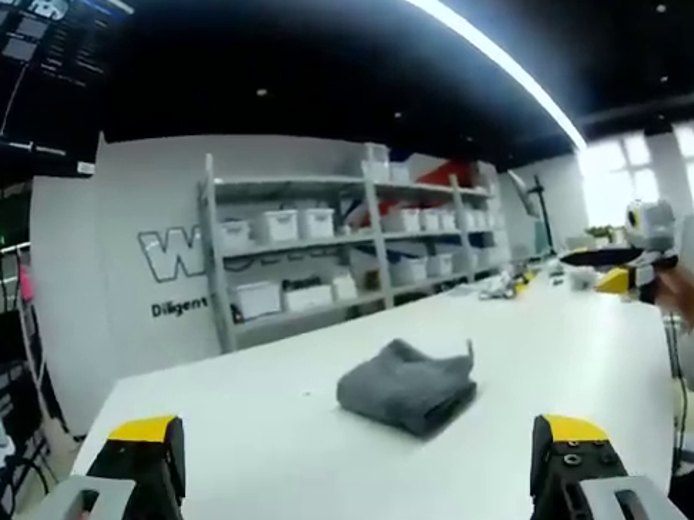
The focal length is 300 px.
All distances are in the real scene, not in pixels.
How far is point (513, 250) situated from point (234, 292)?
518.1cm

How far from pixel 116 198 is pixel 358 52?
8.176 feet

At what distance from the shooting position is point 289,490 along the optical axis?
258mm

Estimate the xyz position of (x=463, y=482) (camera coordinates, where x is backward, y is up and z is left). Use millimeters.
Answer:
(-227, -221, -118)

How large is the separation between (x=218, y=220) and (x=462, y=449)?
2746mm

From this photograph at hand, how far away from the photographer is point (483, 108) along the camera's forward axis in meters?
3.413

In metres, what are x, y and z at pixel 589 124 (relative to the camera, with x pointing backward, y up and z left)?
(-3.743, 2.591, -4.323)

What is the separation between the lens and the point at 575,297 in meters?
0.888

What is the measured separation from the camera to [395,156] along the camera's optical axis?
4.187 meters

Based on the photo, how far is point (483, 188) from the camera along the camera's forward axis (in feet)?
15.663

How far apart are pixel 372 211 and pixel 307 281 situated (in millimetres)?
981

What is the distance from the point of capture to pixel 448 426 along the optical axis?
0.346 meters

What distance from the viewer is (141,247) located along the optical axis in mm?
2202

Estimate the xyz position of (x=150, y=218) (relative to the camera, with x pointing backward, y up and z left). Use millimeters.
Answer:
(-2275, 405, 1750)

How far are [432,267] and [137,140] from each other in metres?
3.557

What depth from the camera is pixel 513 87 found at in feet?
9.658

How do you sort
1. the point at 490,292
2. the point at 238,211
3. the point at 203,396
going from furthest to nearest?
the point at 238,211, the point at 490,292, the point at 203,396

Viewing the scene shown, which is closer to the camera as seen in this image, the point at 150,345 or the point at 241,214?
the point at 150,345

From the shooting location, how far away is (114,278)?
200.5cm

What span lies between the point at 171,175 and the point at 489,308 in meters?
2.773

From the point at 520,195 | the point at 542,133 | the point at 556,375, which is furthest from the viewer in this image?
the point at 542,133

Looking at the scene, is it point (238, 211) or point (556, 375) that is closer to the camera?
point (556, 375)

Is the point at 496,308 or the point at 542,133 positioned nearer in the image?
the point at 496,308
